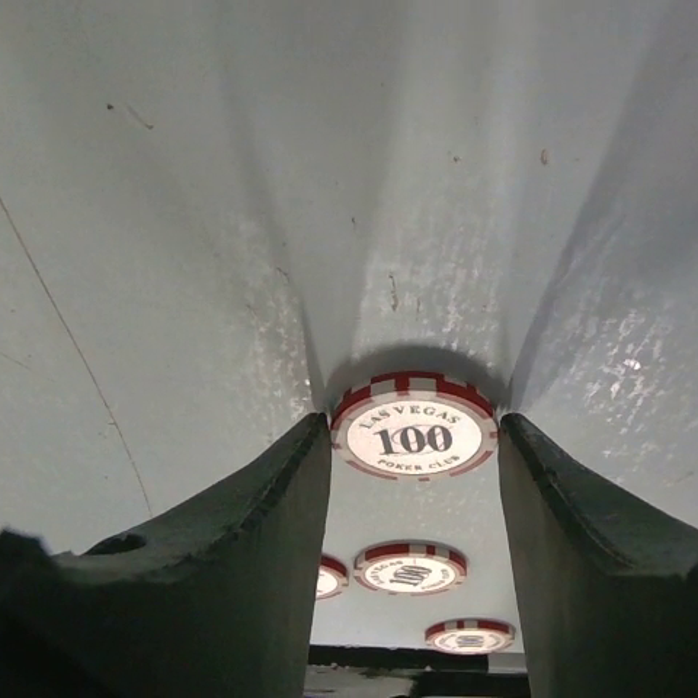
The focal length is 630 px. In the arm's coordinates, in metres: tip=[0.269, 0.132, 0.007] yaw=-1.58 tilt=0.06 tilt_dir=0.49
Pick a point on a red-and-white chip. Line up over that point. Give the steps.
Red-and-white chip: pixel (407, 567)
Going straight down, the gripper lands at: (412, 425)
Offset right in the picture ≈ -0.002 m
Offset up in the picture ≈ -0.087 m
Picture right, in the arm's axes = (cos(yaw), sin(yaw)) = (cos(-1.58), sin(-1.58)) = (-0.009, -1.000)
Picture up, in the arm's axes = (-sin(yaw), cos(yaw)) = (1.000, -0.009)
Move = offset right × picture right + offset up × picture up = -0.002 × (-0.009, -1.000) + (-0.087) × (1.000, -0.009) = (-0.087, 0.003) m
Target = tip + move = (0.269, 0.132) + (-0.087, 0.003) = (0.182, 0.135) m
Length of the move = √((-0.087)² + 0.003²) = 0.087 m
Lined up before moving (within 0.02 m)? 0.087 ≥ 0.02, so no
